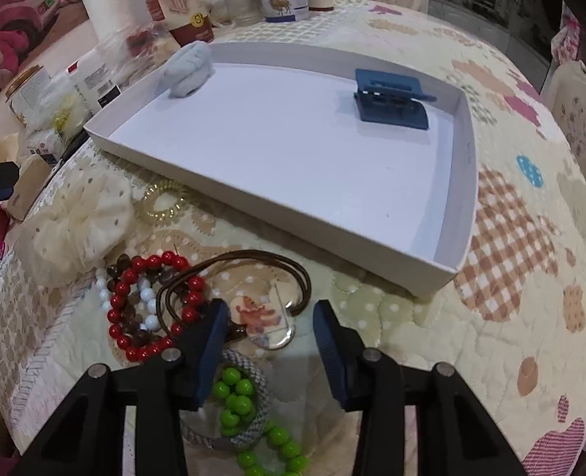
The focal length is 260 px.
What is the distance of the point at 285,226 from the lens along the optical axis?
0.13 metres

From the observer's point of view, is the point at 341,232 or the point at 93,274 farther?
the point at 93,274

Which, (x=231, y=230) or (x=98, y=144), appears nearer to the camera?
(x=231, y=230)

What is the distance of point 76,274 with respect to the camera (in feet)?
0.42

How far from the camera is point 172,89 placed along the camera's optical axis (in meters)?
0.23

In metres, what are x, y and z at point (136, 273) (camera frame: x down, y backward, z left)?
(0.021, -0.128, 0.091)

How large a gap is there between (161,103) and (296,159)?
0.20m

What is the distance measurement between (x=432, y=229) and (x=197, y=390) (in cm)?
14.8

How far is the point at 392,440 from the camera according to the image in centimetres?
4.1

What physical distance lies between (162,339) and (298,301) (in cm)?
7.5

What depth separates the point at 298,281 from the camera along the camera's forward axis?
0.439 feet

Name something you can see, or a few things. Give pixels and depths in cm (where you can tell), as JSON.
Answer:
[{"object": "green bead bracelet", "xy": [274, 451]}, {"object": "amber spiral hair tie", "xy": [162, 204]}, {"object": "white tray", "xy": [321, 235], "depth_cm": 12.0}, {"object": "cream dotted scrunchie", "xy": [79, 231], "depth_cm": 12.2}, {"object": "red bead bracelet", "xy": [142, 284]}, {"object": "grey woven hair tie", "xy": [254, 426]}]

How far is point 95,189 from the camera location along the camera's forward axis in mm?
137

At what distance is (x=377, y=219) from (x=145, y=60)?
0.41 meters

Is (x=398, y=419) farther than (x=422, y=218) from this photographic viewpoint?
No

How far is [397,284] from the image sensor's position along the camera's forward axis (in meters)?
0.12

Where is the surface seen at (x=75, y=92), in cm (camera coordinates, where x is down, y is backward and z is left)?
(-22.1, -22.2, 31.1)

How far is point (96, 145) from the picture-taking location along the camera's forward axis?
20.6cm
